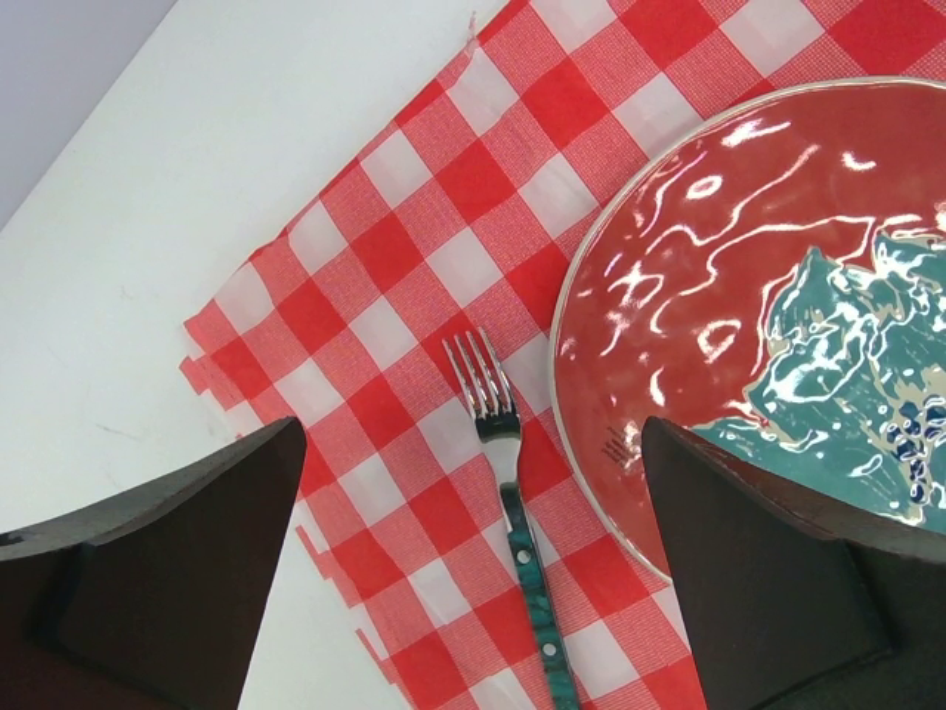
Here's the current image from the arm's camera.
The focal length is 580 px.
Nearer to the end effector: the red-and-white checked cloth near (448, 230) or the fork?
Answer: fork
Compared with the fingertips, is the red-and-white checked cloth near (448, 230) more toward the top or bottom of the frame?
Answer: top
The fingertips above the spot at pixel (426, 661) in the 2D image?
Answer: yes
